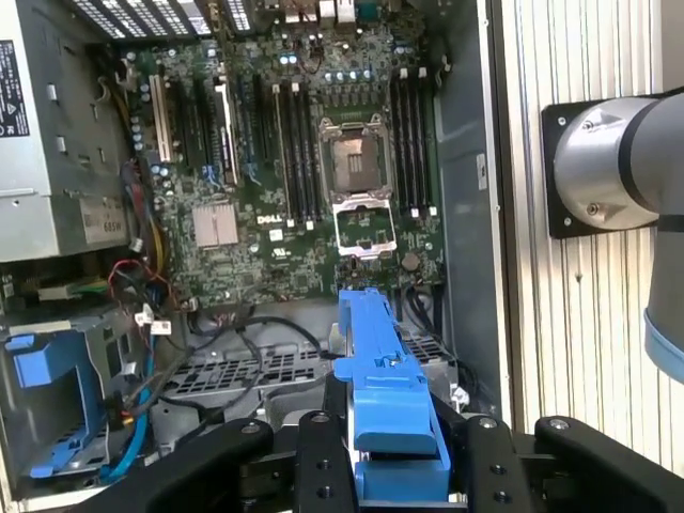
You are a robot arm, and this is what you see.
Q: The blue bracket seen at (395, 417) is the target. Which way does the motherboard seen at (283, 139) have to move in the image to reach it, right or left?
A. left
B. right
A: B. right
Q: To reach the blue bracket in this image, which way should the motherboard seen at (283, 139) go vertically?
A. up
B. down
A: B. down
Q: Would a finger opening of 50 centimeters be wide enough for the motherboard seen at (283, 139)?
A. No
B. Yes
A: B. Yes
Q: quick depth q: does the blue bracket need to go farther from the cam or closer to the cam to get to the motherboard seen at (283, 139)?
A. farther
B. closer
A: A. farther
